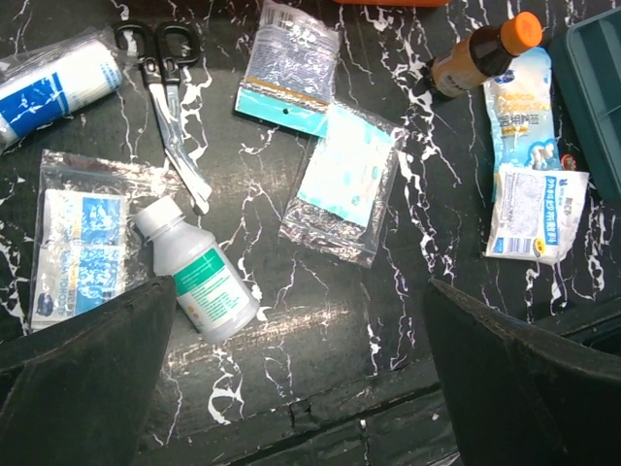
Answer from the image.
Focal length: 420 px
(1) If the gripper shifted slightly left, as seen from its camera, would its distance to the bottle at pixel (218,303) become smaller or larger?
Options: smaller | larger
Solution: smaller
(2) Once the photo is flipped top to bottom, which side of the frame holds the plastic bag at pixel (41,83), right or left?
Options: right | left
Solution: left
(3) Seen from the camera, does reaching the white packet at pixel (541,196) from its right put the hand between the bottle at pixel (218,303) and the white packet at pixel (541,196)?
Options: no | yes
Solution: no
(4) Suppose a fan blew on the plastic bag at pixel (41,83) from the side that faces the centre of the picture. Which way would it get pushed, left or right?
Options: right | left
Solution: left
(5) Which would a tape measure from the camera show a smaller reading for, the white packet at pixel (541,196) or the bottle at pixel (218,303)?
Options: the bottle | the white packet
Solution: the bottle
(6) Which vertical line of a 3x3 composition grid lies closer to the white packet at pixel (541,196): right or left?
Options: right | left
Solution: right
